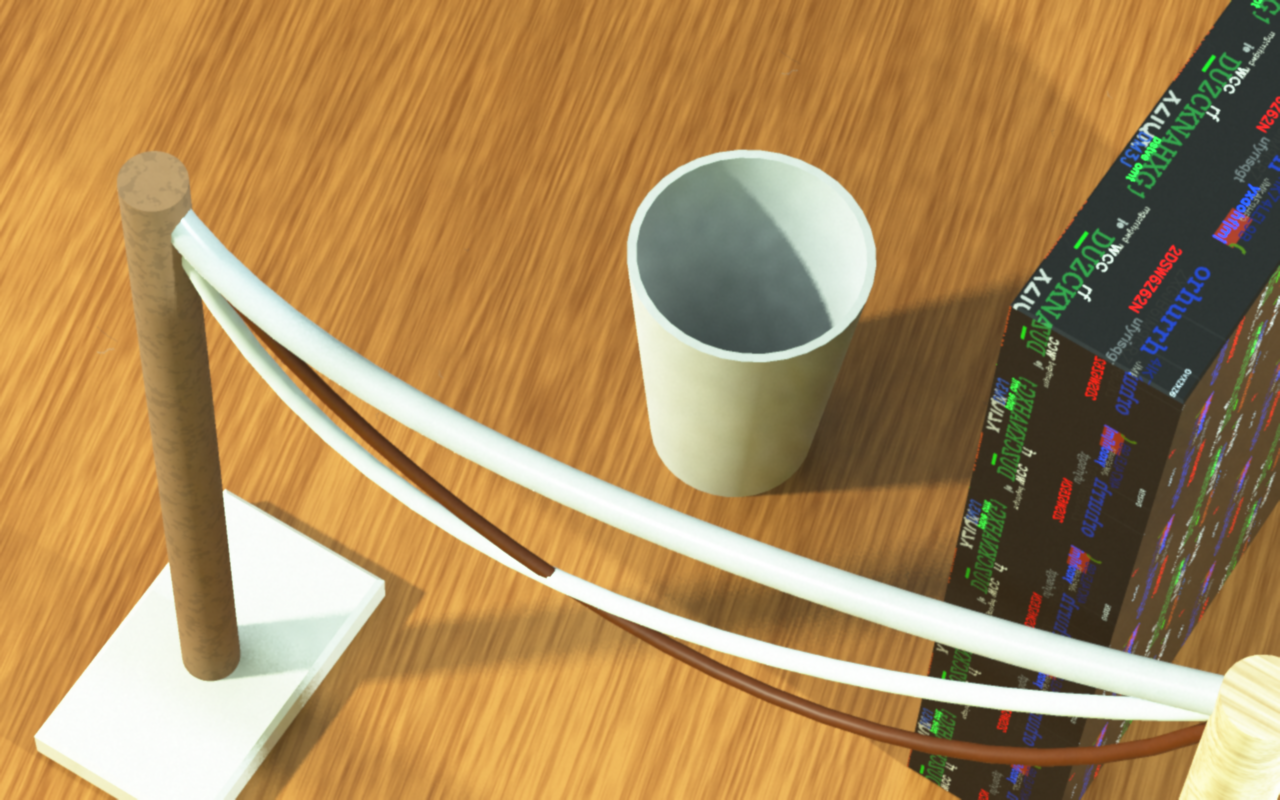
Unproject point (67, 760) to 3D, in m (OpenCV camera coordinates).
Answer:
(-0.190, 0.119, 1.350)

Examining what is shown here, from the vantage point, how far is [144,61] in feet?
4.924

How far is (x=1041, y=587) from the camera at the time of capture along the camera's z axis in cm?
122.0

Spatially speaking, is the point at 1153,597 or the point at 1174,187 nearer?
the point at 1174,187

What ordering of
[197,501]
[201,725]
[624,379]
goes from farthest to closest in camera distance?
[624,379] > [201,725] > [197,501]

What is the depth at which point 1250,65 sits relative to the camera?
1.151m

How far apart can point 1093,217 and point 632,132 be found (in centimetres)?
39.4

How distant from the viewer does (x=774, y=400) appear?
134.5cm

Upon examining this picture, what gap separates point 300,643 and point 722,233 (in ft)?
0.653

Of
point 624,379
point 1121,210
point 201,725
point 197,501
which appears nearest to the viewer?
point 1121,210

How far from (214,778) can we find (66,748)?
0.050 m

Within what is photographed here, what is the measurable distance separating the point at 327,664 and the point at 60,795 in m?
0.099

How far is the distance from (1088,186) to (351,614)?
32.2cm

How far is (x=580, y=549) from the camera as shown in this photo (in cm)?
140.7

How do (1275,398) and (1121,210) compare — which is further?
(1275,398)

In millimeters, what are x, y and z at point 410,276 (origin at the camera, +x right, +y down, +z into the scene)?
(-82, -44, 1459)

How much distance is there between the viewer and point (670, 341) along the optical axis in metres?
1.324

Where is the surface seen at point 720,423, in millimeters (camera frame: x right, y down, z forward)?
(27, 8, 1362)

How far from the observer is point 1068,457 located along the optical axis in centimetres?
115.2

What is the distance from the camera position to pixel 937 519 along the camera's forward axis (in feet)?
4.651

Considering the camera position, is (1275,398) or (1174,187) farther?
(1275,398)

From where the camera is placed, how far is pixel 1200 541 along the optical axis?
4.221 feet

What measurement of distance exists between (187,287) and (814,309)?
31.3 cm
